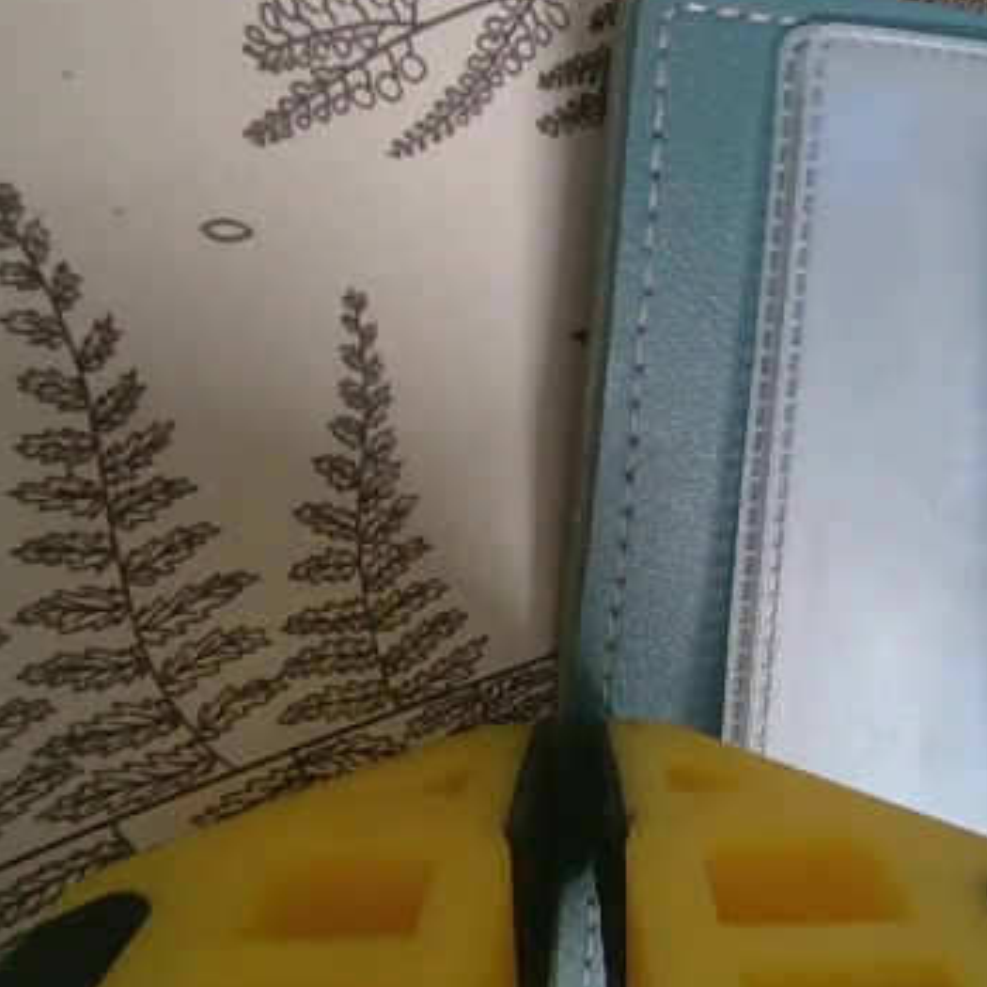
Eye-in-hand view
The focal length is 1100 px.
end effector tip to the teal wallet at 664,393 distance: 3.4 centimetres
